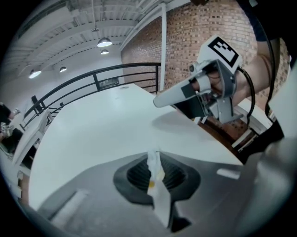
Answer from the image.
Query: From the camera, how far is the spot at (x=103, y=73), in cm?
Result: It's roughly 391.2 cm from the lens.
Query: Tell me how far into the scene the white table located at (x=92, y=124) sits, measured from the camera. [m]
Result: It's about 0.179 m away.
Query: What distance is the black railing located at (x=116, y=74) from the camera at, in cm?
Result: Looks like 452.7 cm.
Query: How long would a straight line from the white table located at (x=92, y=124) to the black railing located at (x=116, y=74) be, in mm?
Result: My estimate is 5999 mm.
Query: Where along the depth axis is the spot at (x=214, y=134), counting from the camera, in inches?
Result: About 41.0 in from the camera.
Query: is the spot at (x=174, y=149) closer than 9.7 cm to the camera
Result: no
